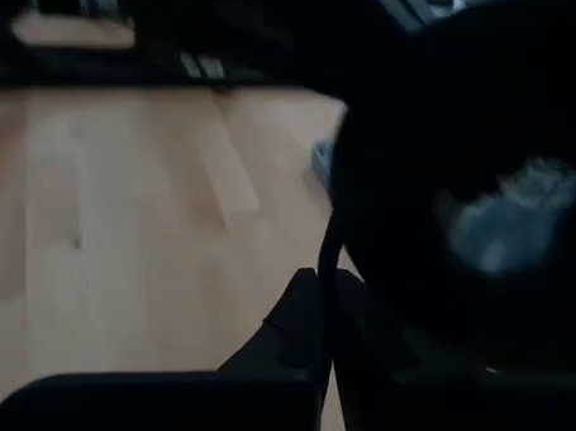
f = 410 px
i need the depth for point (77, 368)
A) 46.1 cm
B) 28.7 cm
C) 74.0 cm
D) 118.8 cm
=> B)
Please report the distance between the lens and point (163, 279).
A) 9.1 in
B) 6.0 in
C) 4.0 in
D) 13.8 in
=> D)
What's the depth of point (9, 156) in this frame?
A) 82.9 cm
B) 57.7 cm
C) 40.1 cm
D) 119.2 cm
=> C)
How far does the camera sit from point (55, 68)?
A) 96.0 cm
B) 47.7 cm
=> B)
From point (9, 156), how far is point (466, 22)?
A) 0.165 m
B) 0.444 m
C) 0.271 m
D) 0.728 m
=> B)
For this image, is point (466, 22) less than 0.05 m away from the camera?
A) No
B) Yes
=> A)
